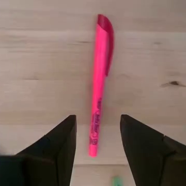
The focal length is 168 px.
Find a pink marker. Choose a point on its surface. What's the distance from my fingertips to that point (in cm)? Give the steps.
Where the fingertips would meet: pixel (100, 123), depth ≈ 11.0 cm
Pink marker: pixel (101, 82), depth ≈ 15.9 cm
Ahead = object depth - fingertip depth = 15.9 - 11.0 = 4.9 cm
Right of the fingertips ≈ 0.6 cm
Down from the fingertips ≈ -3.1 cm
Distance = sqrt(ahead^2 + right^2 + down^2) = sqrt(4.9^2 + 0.6^2 + (-3.1)^2) = 5.8 cm
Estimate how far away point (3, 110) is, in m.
0.172
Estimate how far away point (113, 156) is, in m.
0.184
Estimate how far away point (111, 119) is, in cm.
17.5
